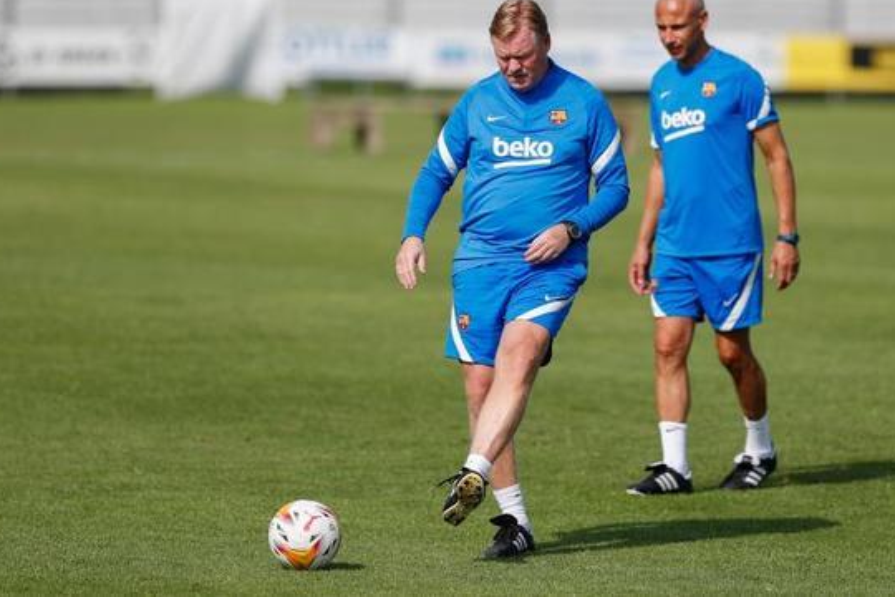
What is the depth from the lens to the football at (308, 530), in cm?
1728.1
